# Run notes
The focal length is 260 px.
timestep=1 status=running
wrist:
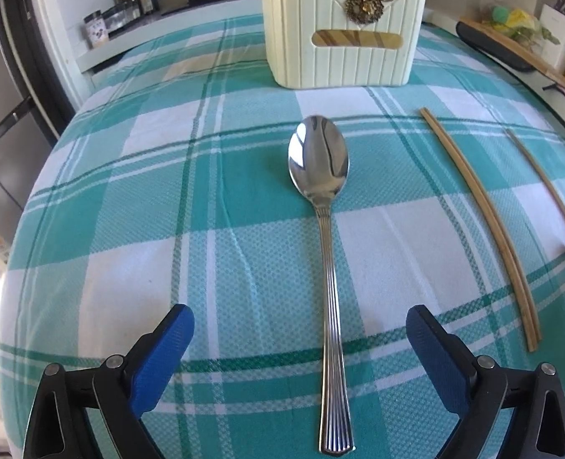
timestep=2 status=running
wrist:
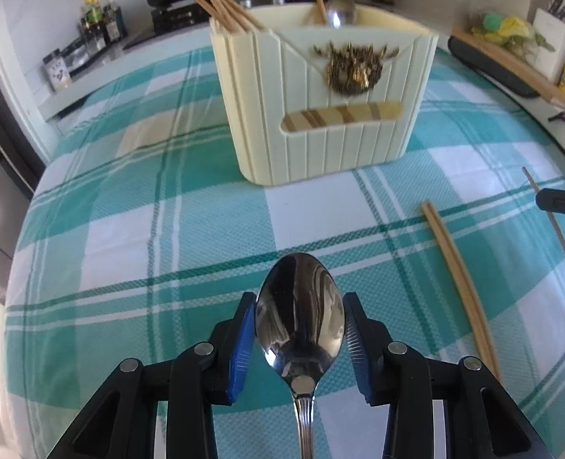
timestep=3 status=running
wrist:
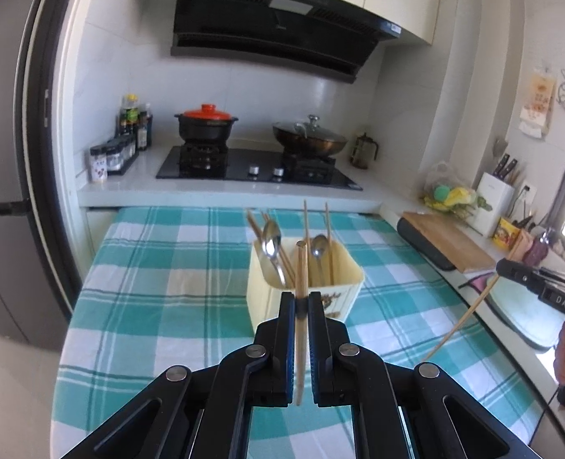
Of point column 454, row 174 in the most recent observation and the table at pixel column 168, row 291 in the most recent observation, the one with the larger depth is point column 454, row 174 in the most recent observation.
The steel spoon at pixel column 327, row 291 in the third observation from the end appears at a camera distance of 0.126 m.
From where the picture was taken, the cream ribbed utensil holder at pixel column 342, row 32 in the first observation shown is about 0.184 m away.
